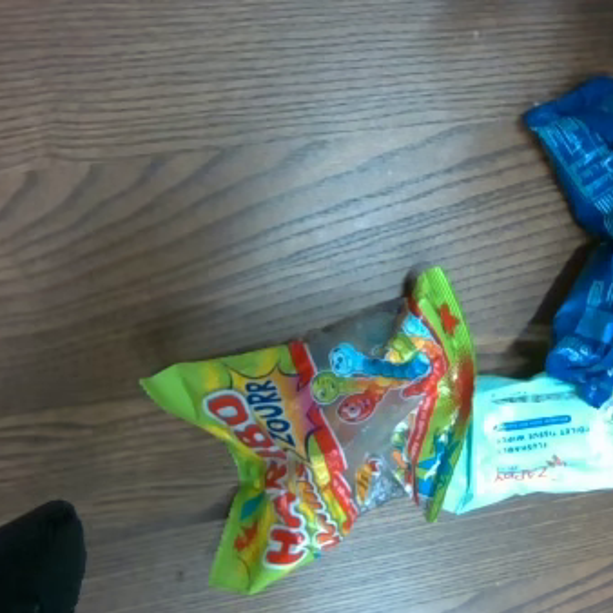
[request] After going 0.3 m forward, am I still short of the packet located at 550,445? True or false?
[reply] false
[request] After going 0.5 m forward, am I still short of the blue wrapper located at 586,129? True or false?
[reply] false
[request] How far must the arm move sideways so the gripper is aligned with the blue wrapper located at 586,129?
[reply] For the blue wrapper located at 586,129: 10.8 cm to the right.
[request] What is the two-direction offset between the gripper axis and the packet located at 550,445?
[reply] To line the gripper up with the packet located at 550,445 in its own frame, it should move 9.3 cm to the right and 13.3 cm down.
